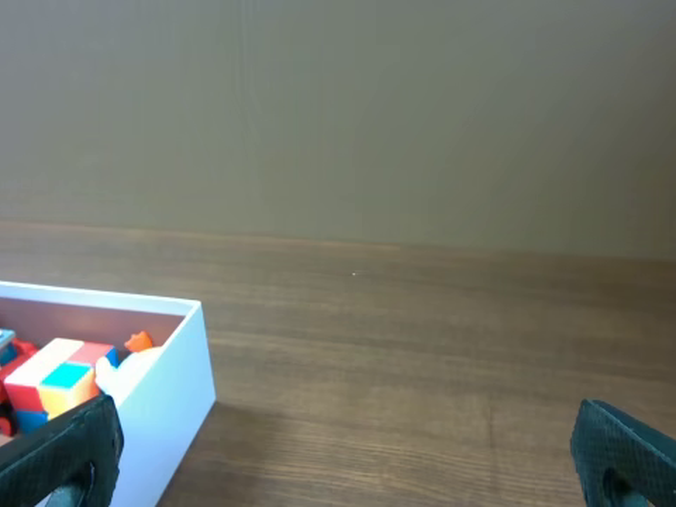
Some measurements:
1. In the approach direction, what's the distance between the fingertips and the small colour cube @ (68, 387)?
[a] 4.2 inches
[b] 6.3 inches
[b] 6.3 inches
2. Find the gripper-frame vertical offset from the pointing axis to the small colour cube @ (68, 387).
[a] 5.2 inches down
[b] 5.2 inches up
[a] 5.2 inches down
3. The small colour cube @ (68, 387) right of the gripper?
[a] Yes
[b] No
[b] No
